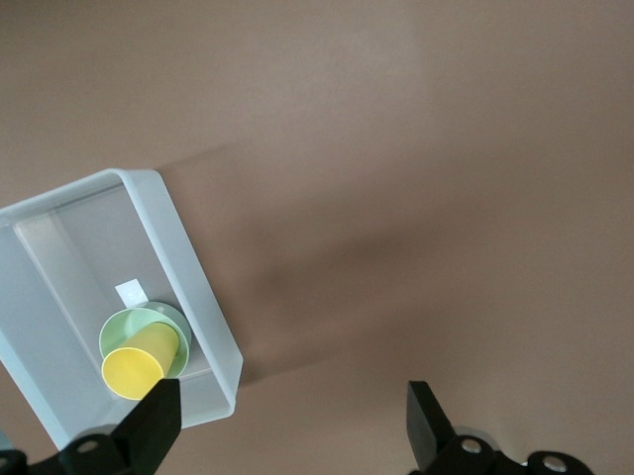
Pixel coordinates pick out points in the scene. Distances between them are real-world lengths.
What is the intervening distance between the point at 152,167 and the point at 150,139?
36 mm

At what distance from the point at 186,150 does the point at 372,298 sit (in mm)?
314

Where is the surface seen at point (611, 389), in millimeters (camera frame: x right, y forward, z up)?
(438, 572, -222)

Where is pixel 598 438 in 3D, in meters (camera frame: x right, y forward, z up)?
(0.438, 0.599, -0.310)

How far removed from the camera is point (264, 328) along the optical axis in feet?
1.814

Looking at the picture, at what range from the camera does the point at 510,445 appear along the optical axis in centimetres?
60.7

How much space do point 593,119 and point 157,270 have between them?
594mm

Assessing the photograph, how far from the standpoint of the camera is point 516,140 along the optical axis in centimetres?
47.0

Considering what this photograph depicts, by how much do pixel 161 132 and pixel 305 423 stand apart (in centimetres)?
47.4

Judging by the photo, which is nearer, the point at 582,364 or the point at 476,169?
the point at 476,169

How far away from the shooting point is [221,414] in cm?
48.6

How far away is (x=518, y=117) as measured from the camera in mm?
463

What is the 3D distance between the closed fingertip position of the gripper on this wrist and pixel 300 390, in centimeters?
45.0

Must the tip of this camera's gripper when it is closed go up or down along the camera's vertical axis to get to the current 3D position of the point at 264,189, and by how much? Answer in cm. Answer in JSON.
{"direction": "up", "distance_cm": 13.0}

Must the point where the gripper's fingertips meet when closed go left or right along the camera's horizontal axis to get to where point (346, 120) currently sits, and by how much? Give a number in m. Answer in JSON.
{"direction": "right", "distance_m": 0.042}

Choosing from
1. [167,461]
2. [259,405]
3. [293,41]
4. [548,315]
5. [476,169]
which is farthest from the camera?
[167,461]

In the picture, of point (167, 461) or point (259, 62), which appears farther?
point (167, 461)

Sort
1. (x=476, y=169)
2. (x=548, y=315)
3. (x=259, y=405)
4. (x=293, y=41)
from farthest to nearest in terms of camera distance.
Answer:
(x=259, y=405), (x=548, y=315), (x=476, y=169), (x=293, y=41)

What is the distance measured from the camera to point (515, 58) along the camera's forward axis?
444 mm

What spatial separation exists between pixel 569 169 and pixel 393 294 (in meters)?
0.273

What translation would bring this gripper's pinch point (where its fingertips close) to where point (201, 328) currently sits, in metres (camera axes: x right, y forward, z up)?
(-0.131, 0.292, -0.041)

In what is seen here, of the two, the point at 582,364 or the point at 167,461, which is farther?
the point at 167,461

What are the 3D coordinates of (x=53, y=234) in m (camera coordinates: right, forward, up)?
(-0.362, 0.518, 0.011)

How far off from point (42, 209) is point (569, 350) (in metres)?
0.749

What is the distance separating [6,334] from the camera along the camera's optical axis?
467 millimetres

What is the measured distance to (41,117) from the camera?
47.4cm

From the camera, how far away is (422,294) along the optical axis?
53.2 cm
